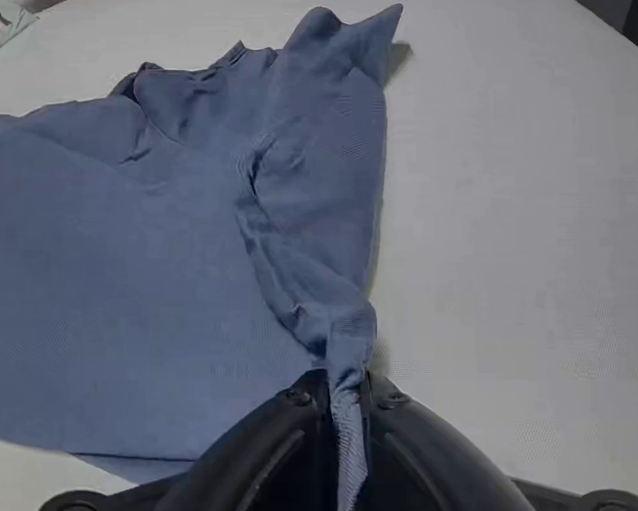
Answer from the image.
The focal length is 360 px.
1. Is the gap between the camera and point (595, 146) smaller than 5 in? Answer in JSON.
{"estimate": false}
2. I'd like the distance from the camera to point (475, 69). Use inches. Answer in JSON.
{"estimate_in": 9.7}
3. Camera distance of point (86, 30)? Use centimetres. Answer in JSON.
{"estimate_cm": 48.8}
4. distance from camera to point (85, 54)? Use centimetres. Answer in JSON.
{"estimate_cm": 38.6}
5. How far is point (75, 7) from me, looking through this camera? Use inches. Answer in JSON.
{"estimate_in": 29.3}
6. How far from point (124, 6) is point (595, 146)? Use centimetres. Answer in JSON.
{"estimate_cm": 81.1}
